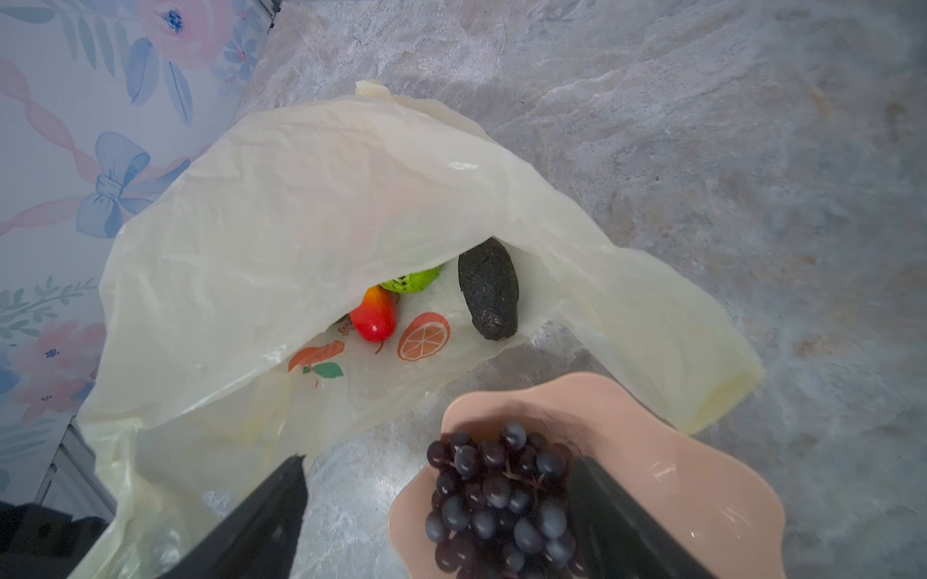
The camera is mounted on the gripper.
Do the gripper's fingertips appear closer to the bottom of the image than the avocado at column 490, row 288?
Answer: Yes.
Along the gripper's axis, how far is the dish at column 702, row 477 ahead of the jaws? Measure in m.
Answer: Approximately 0.076 m.
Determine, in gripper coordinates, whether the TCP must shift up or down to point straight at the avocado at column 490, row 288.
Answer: In the gripper's frame, the vertical direction toward the avocado at column 490, row 288 is down.
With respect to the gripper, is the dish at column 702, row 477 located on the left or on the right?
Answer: Pretty sure it's right.
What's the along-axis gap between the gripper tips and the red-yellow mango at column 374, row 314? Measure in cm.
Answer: Roughly 21.0 cm ahead of the tips.
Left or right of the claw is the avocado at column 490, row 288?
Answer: Right, no doubt.
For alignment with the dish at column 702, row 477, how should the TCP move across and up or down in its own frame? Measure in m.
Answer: In the gripper's frame, pointing the fingers straight at the dish at column 702, row 477 calls for a shift of 0.167 m to the right and 0.107 m down.
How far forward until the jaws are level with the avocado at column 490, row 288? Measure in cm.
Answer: Still 18.4 cm.
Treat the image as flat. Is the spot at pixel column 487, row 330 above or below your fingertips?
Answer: In the image, the spot at pixel column 487, row 330 is above the fingertips.
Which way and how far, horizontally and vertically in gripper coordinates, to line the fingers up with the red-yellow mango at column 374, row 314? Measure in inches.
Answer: Go 2.7 in to the left and 2.9 in down.
